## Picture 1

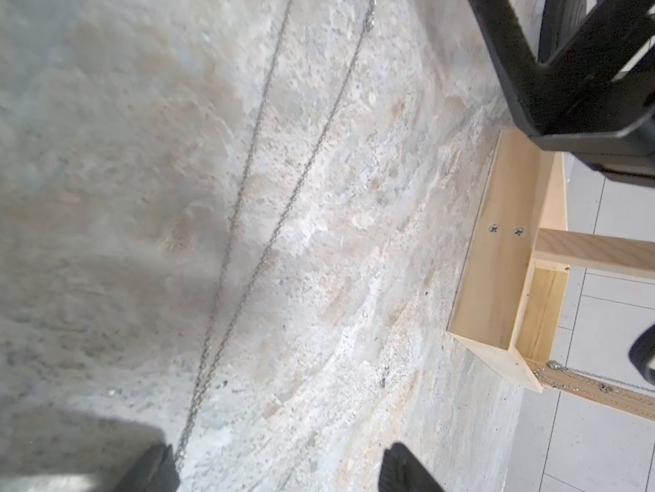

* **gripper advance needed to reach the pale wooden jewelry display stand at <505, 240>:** 16.5 centimeters
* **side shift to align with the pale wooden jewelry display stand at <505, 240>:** 15.6 centimeters to the right
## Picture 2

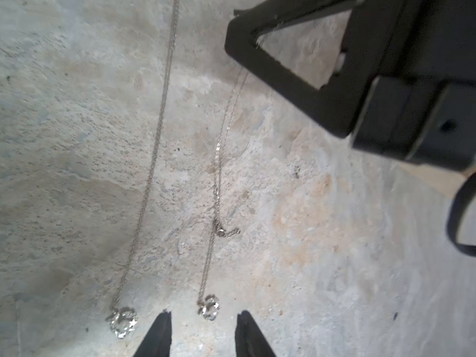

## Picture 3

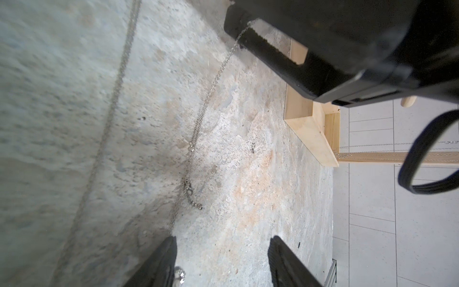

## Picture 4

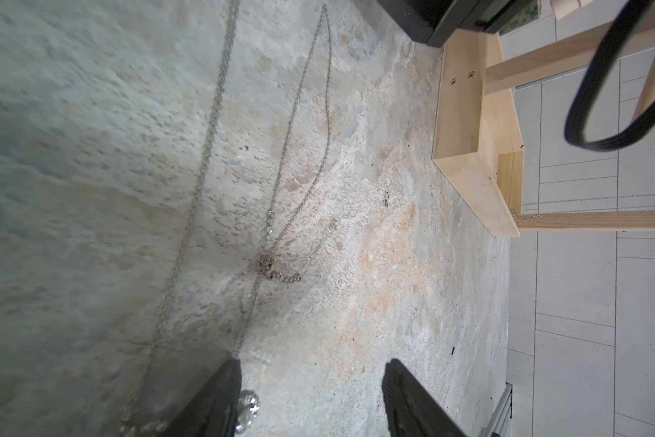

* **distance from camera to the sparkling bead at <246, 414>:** 10.2 centimeters
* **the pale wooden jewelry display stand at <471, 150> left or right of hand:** right
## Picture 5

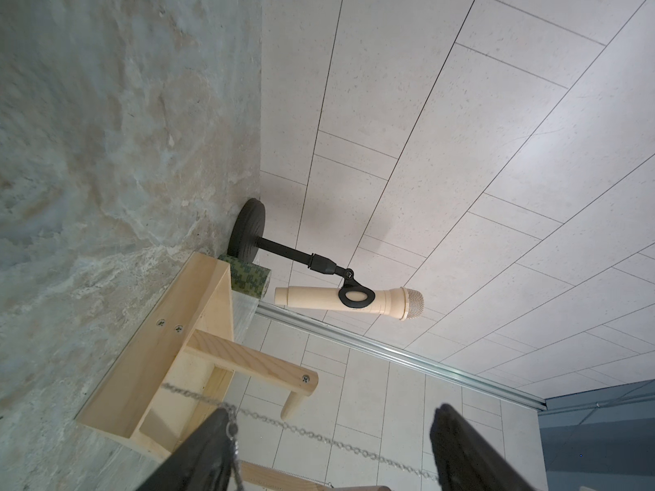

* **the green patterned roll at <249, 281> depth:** 33.7 centimeters
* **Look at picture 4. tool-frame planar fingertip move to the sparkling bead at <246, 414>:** 2.7 centimeters to the left / 2.2 centimeters down
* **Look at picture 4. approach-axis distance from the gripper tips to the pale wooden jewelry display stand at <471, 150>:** 16.3 centimeters
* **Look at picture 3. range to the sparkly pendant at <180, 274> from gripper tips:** 3.6 centimeters
